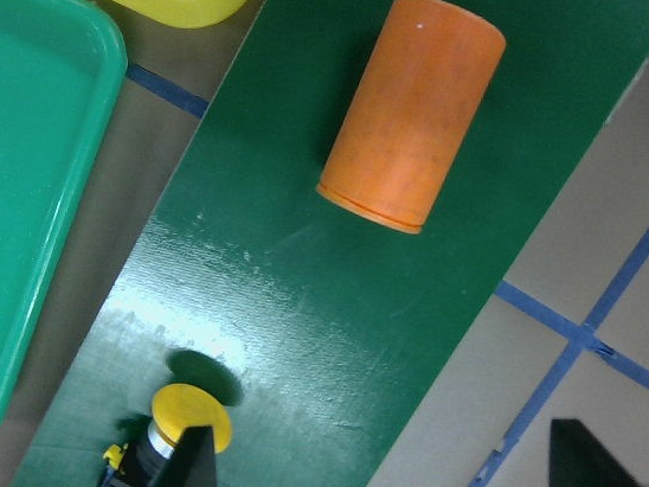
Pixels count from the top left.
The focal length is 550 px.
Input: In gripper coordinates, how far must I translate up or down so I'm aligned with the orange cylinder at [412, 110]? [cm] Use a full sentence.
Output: The TCP, moving up or down in the gripper's frame to center on the orange cylinder at [412, 110], needs to go 9.8 cm up.
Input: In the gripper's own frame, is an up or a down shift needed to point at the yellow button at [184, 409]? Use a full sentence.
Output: In the gripper frame, pointing straight at the yellow button at [184, 409] requires the gripper to move down.
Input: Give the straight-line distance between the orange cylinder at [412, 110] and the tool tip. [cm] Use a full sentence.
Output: The orange cylinder at [412, 110] lies roughly 11.3 cm from the fingertips.
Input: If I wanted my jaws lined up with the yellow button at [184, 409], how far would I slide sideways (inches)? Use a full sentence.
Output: The left-right offset of the yellow button at [184, 409] with respect to the end effector is 3.2 in to the left.
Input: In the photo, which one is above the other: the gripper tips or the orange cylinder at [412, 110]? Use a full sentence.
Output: The orange cylinder at [412, 110] appears above the gripper tips in the photo.
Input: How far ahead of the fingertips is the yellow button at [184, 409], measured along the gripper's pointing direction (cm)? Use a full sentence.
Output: Counting only the direction the gripper points, the yellow button at [184, 409] is ahead of the jaw tips by 8.7 cm.
